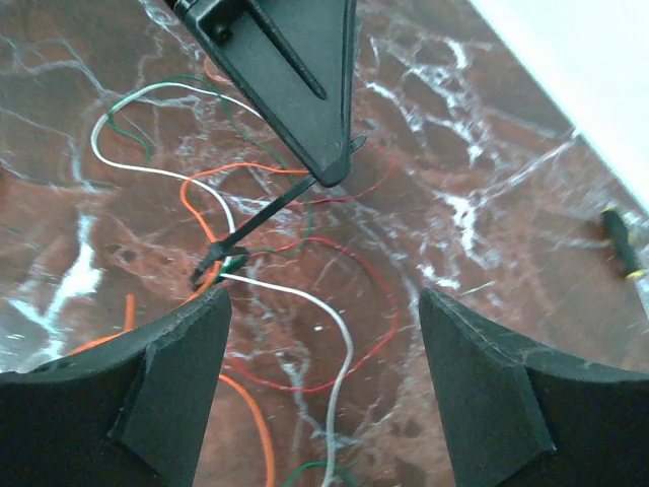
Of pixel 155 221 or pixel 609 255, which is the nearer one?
pixel 155 221

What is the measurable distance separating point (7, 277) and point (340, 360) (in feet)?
0.761

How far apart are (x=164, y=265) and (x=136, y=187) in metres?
0.074

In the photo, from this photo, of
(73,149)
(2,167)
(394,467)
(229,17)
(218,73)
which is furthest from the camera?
(218,73)

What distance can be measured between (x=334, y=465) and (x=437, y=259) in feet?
0.655

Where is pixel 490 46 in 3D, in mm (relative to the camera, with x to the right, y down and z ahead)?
(252, -310, 611)

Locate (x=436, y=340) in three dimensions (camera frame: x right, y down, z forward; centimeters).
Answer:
(3.5, 3.0, 12.8)

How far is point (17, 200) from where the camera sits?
0.931 ft

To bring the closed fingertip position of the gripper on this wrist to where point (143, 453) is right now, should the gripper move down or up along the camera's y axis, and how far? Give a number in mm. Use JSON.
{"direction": "down", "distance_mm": 24}

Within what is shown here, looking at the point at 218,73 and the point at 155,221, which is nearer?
the point at 155,221

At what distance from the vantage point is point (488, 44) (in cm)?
61.0

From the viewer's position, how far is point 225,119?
1.242ft

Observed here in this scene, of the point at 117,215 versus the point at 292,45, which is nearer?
the point at 292,45

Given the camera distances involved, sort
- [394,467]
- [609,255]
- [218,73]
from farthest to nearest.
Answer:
[609,255] > [218,73] > [394,467]

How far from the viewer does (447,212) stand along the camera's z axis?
406mm

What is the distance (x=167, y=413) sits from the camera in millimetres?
92

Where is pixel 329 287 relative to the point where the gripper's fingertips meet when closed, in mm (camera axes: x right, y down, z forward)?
(7, 16, 176)

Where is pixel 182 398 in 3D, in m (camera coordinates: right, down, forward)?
(-0.037, 0.039, 0.101)

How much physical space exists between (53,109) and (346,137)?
297mm

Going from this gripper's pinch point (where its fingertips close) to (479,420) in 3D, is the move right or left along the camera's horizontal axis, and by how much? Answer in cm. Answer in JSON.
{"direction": "right", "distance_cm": 4.1}

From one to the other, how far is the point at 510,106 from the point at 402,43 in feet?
0.564

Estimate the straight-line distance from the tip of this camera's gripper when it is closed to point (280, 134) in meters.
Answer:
0.066

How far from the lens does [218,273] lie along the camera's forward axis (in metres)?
0.295

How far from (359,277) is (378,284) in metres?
0.018

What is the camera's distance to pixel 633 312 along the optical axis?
41.7 centimetres

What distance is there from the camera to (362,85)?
0.466 meters

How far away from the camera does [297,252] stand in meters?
0.332
